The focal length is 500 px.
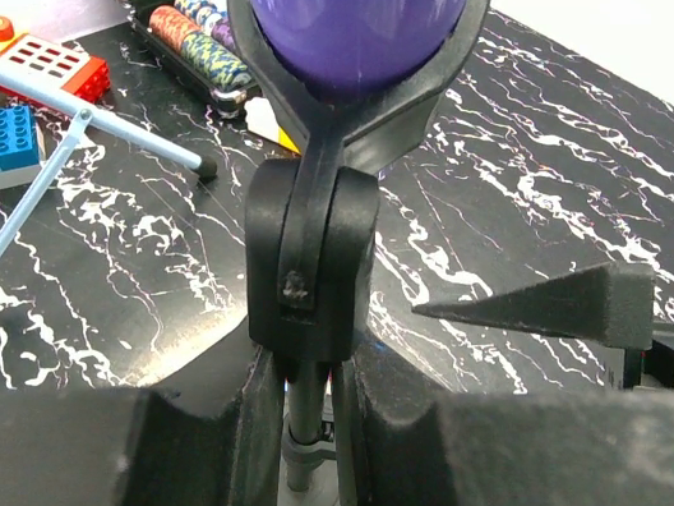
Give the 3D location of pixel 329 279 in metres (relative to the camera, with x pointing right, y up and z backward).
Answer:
(-0.001, -0.004, -0.083)

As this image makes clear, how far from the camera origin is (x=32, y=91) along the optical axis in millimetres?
296

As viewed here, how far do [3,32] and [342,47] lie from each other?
0.582m

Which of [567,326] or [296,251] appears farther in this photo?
[567,326]

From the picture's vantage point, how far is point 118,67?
1.853 feet

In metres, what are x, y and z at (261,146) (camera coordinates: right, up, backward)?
(-0.077, 0.108, -0.504)

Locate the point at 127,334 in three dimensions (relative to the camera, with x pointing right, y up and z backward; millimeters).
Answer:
(-159, -61, -372)

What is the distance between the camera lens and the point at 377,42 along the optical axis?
74 millimetres

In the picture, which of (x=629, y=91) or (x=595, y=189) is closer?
(x=595, y=189)

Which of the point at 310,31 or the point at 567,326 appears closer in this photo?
the point at 310,31

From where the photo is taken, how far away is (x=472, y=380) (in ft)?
1.236

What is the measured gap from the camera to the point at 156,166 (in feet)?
1.562

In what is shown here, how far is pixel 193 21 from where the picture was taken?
578mm

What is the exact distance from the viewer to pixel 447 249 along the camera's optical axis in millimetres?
446

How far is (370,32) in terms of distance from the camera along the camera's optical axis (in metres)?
0.072

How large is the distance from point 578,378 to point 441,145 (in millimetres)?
262

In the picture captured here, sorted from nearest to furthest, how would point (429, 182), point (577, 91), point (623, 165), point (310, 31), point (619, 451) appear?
point (619, 451), point (310, 31), point (429, 182), point (623, 165), point (577, 91)

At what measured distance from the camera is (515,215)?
47.7 centimetres

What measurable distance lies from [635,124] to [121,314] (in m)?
0.575

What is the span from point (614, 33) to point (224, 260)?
0.566 metres

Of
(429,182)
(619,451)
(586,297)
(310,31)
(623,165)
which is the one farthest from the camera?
(623,165)

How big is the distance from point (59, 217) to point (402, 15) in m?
0.442

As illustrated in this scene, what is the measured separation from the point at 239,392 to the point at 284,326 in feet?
0.061
